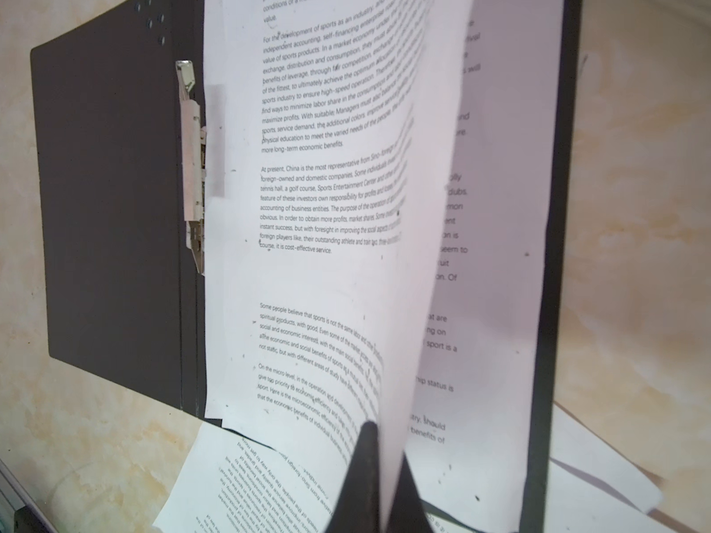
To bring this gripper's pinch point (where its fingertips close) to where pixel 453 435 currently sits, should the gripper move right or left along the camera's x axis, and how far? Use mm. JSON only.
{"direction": "right", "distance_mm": 43}

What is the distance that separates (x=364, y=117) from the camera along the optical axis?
15.9 centimetres

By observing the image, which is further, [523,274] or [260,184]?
[260,184]

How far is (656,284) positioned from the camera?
0.352ft

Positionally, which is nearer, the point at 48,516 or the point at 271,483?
the point at 271,483

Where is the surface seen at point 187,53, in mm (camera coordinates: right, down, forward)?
(-119, -143, 223)

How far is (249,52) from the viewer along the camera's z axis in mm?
194

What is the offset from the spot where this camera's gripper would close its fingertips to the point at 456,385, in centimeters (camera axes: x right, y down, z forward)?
(4.4, 0.4, 4.8)

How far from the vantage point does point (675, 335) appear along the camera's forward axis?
4.15 inches

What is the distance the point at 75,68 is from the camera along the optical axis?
29.7 centimetres

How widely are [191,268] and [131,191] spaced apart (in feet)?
0.31

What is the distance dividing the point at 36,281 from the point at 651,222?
548 millimetres

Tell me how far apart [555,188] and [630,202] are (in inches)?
1.07

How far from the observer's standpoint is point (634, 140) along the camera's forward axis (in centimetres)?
10.8

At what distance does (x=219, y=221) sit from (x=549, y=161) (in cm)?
19.9

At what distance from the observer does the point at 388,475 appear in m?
0.07

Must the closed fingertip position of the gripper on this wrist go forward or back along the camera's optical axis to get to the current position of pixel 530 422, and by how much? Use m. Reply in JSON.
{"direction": "forward", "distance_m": 0.034}

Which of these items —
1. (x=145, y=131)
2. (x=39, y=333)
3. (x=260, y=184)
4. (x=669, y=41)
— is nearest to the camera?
(x=669, y=41)

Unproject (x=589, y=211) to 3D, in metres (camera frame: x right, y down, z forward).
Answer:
(0.096, -0.021, 0.116)

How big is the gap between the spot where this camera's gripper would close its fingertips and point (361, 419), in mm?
82

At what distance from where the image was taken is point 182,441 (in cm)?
25.8

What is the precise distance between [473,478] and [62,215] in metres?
0.43

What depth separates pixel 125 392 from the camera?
295 mm

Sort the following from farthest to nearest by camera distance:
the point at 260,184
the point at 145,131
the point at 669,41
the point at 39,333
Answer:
the point at 39,333 > the point at 145,131 > the point at 260,184 > the point at 669,41

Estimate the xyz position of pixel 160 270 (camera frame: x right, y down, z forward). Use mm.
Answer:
(-156, 3, 254)

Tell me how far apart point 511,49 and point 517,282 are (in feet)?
0.31

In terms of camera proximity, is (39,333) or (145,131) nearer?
(145,131)
